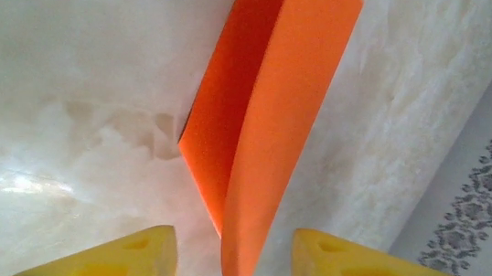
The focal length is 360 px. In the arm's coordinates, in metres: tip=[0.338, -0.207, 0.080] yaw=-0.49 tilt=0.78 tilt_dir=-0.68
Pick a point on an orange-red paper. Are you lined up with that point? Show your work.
Orange-red paper: at (297, 5)
Going straight down, the gripper lands at: (112, 135)
Offset right in the image ≈ 0.085 m
Offset up in the image ≈ 0.033 m
Image right, in the arm's axes = (cos(yaw), sin(yaw)) = (cos(-0.49), sin(-0.49)) = (0.882, -0.471)
Image up, in the arm's axes = (-sin(yaw), cos(yaw)) = (0.471, 0.882)
Move = offset right × image right + offset up × image up = 0.085 × (0.882, -0.471) + 0.033 × (0.471, 0.882) = (0.091, -0.011) m
New position = tip + move = (0.338, -0.207) + (0.091, -0.011) = (0.429, -0.218) m
Length of the move = √(0.091² + (-0.011)²) = 0.092 m
Lined up (within 0.02 m)? 0.092 ≥ 0.02, so no
